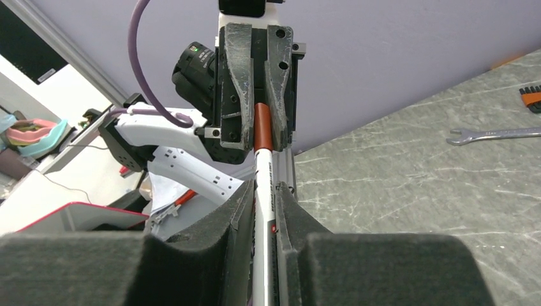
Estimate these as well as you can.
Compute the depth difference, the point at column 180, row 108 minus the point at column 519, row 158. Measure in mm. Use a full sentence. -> Measured from the camera, the point at column 180, row 108 sits behind the point at column 519, row 158 by 269 mm.
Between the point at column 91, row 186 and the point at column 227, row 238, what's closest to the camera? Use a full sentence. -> Of the point at column 91, row 186 and the point at column 227, row 238, the one in front from the camera's view is the point at column 227, row 238.
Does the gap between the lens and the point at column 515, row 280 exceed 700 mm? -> No
